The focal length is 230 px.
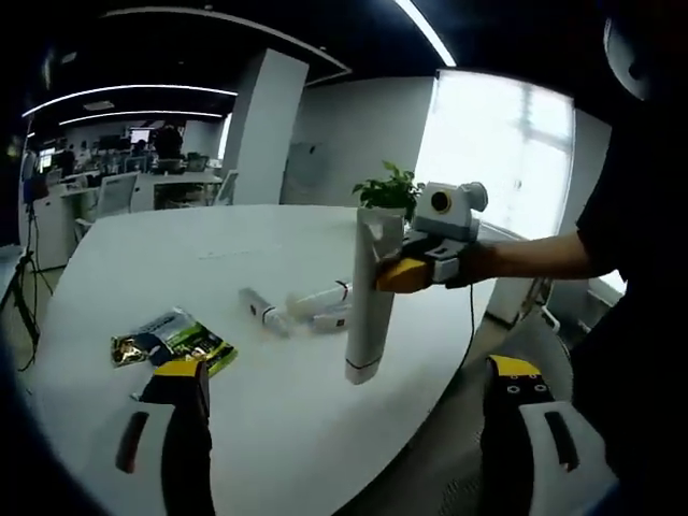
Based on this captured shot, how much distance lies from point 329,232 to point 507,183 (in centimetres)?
207.1

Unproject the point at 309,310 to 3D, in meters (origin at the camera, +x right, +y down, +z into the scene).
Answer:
(-0.070, 0.094, 0.394)

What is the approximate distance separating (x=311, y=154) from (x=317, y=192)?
708 millimetres

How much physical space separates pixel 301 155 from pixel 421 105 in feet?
7.195

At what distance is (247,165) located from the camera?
259.7cm

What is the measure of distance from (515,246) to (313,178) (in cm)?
358.9

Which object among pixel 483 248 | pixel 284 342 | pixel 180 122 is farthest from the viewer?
pixel 180 122

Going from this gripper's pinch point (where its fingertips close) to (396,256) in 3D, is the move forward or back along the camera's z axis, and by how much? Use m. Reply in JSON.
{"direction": "forward", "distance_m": 0.071}

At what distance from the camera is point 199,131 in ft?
13.948

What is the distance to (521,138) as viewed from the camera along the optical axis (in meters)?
1.622

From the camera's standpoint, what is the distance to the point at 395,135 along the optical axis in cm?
258.9

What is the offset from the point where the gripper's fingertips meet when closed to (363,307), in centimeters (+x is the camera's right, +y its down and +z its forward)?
(1.6, -0.7, 6.8)

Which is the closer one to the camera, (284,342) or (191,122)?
(284,342)

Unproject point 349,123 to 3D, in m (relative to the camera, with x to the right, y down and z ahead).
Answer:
(0.024, -2.009, 2.979)

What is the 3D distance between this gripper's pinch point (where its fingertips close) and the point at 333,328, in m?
0.275

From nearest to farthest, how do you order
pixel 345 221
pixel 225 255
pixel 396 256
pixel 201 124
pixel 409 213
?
1. pixel 396 256
2. pixel 225 255
3. pixel 409 213
4. pixel 345 221
5. pixel 201 124

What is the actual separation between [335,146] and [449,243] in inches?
133.58

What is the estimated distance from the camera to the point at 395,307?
49.9cm

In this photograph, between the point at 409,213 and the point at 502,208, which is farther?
the point at 502,208

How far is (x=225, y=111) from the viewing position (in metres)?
4.383

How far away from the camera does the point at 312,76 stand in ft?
10.582

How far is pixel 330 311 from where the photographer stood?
0.394m

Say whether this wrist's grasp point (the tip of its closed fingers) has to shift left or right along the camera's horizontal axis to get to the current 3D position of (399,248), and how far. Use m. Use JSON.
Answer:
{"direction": "right", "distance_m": 0.047}

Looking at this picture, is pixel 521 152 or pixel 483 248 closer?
pixel 483 248

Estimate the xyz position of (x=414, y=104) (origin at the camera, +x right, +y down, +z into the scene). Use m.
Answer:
(0.847, -1.953, 2.344)

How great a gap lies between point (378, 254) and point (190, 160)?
4043 mm

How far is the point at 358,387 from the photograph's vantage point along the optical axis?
27.6 centimetres
